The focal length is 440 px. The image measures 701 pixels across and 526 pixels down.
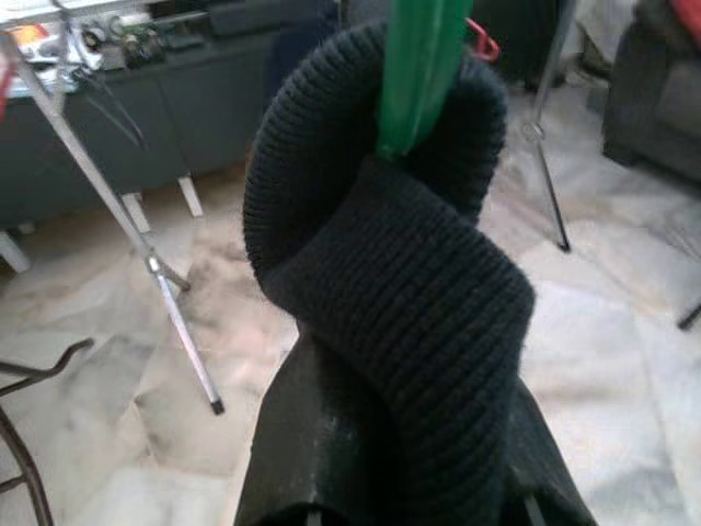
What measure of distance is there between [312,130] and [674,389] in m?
1.114

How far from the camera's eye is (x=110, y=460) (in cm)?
87.3

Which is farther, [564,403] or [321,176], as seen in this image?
[564,403]

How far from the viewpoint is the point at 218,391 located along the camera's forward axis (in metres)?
0.964

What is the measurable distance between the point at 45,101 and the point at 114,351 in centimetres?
65.4

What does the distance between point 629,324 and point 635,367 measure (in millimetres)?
116

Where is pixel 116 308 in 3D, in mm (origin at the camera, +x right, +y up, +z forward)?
(-620, -109, 1164)

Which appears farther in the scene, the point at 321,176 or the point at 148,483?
the point at 148,483

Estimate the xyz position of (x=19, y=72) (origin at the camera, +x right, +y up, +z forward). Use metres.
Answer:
(-0.428, 0.254, 0.565)

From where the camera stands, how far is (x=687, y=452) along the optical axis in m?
0.823

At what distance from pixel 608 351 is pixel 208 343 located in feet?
3.042

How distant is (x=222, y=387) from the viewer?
38.30 inches

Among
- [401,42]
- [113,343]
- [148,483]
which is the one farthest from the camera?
[113,343]

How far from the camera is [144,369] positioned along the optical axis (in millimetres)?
1016

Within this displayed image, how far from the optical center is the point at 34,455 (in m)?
0.891

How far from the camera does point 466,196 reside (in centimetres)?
7.0

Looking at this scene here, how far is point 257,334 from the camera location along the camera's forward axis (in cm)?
106.8
